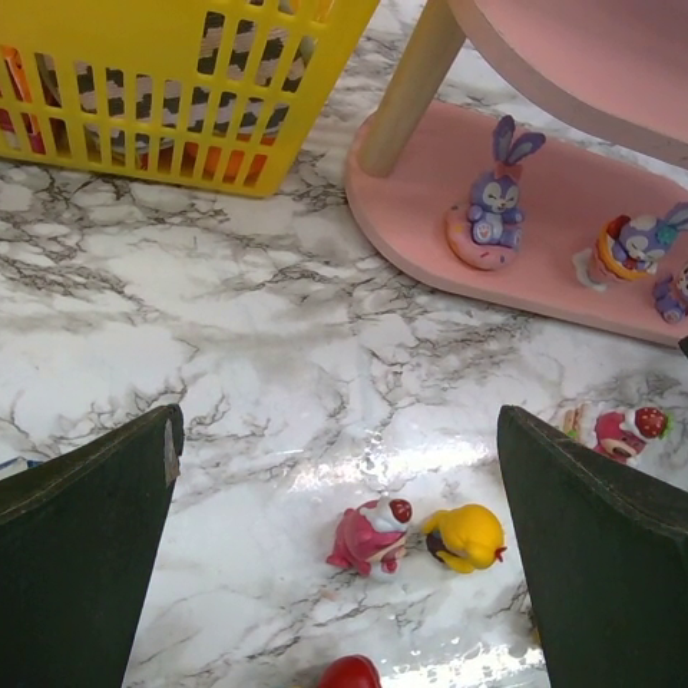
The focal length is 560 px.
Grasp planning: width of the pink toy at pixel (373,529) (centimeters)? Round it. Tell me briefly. The pink toy at pixel (373,529) measures 4 cm across.
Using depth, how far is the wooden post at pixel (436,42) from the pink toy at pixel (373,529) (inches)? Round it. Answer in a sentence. The wooden post at pixel (436,42) and the pink toy at pixel (373,529) sit about 11 in from each other.
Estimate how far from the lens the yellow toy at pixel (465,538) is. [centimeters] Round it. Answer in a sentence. The distance from the camera to the yellow toy at pixel (465,538) is 32 cm.
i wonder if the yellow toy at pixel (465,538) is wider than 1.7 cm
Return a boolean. True
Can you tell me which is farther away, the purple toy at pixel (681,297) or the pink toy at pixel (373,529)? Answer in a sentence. In this photo, of the purple toy at pixel (681,297) and the pink toy at pixel (373,529), the more distant one is the purple toy.
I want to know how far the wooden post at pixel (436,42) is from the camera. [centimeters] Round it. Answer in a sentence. In this image, the depth of the wooden post at pixel (436,42) is roughly 32 cm.
